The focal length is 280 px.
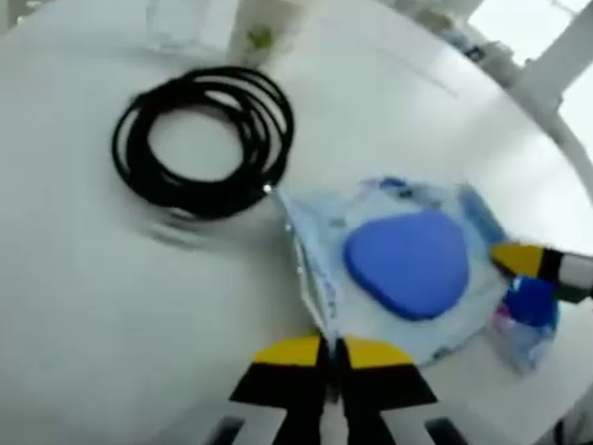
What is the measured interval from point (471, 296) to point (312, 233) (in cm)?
12.8

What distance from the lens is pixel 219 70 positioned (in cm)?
16.3

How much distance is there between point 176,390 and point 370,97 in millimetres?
299

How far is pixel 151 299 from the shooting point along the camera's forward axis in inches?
4.39

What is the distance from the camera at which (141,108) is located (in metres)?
0.139

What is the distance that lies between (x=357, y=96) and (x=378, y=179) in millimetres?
113

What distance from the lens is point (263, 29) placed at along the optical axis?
171 mm

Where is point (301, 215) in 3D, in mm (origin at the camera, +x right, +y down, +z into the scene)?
(3, -4, 155)

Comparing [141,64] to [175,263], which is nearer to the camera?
[175,263]

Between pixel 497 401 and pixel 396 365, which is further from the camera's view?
pixel 497 401

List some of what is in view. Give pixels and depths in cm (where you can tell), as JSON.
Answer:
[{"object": "white round table", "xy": [45, 294]}, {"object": "black coiled cable", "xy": [204, 141]}, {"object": "paper cup", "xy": [268, 20], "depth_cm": 16.3}, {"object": "small blue packet", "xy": [520, 310], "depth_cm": 16.6}, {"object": "blue-and-white wet-wipe pack", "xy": [404, 259], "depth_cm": 16.4}]

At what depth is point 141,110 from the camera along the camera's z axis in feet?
0.454

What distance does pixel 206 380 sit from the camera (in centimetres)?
10.3

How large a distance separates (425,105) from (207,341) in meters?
0.369

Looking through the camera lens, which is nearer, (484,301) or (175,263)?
(175,263)

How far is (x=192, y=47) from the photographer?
0.210 meters

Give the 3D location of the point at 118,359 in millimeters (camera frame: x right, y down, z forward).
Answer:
(-79, 58, 93)

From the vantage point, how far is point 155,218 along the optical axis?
0.428 ft
